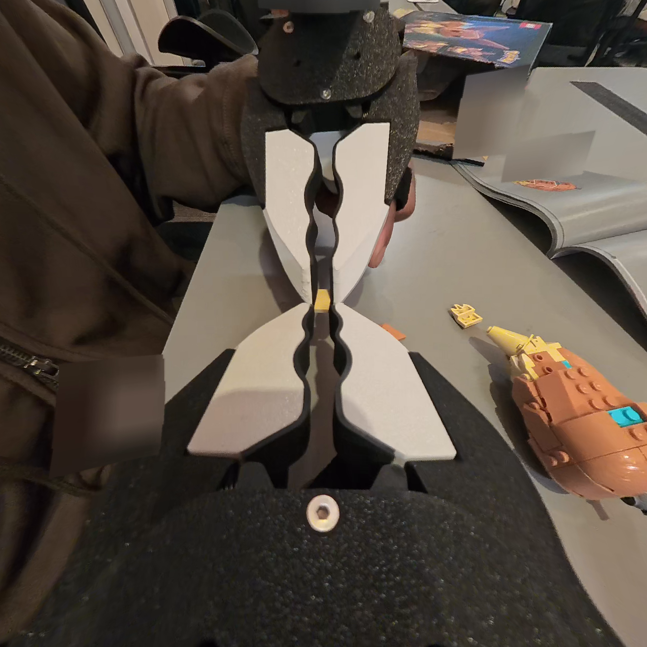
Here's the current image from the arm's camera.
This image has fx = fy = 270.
Operator: Tell me how far into the scene point x=47, y=207 sits, measured from the camera.
Robot: Looks like 17.3 cm.
Operator: Which is nearer to the camera, would you say: point x=282, y=224 or point x=77, y=283?
Robot: The nearer one is point x=282, y=224.
Operator: please estimate depth for point x=20, y=441
Robot: Approximately 15.1 cm.
Operator: Checking: how far is point x=548, y=448 from my camera right now?
Robot: Around 13.8 cm.
